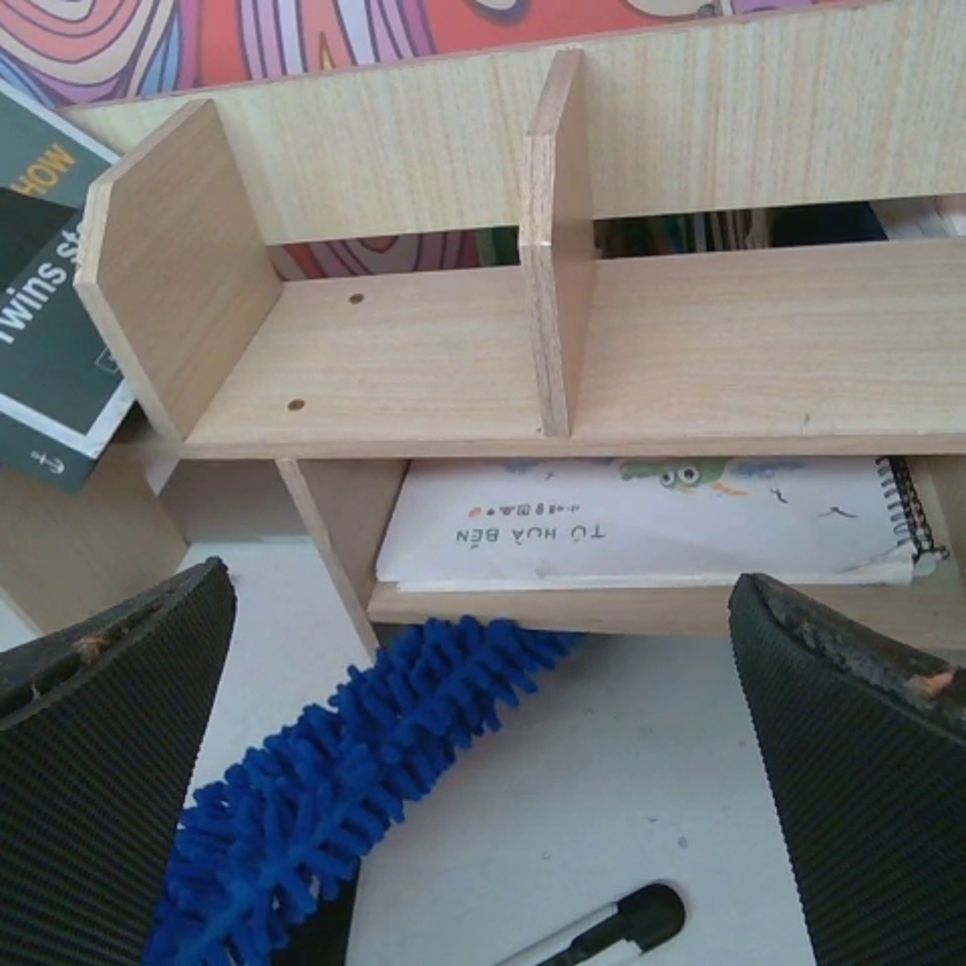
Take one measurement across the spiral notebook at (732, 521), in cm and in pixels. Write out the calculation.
Real span ≈ 29.0 cm
Edge pixels: (388, 527), (924, 519)
Apparent span = √((924 - 388)² + (527 - 519)²) = 536 px
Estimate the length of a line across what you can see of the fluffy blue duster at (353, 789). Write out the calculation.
Real span ≈ 6.9 cm
Edge pixels: (291, 727), (389, 825)
Apparent span = √((389 - 291)² + (825 - 727)²) = 139 px
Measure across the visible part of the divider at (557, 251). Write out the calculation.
Real span ≈ 16.4 cm
Edge pixels: (557, 55), (557, 435)
Apparent span = 435 - 55 = 380 px
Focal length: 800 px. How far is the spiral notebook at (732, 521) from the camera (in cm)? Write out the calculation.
Distance from the camera = focal length × real span / apparent span = 800 × 29.0 / 536 = 43.3 cm
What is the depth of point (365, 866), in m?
0.469
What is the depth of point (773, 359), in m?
0.343
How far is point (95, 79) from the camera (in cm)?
65.9
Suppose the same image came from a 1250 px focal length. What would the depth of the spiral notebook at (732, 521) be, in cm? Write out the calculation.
Distance from the camera = focal length × real span / apparent span = 1250 × 29.0 / 536 = 67.6 cm
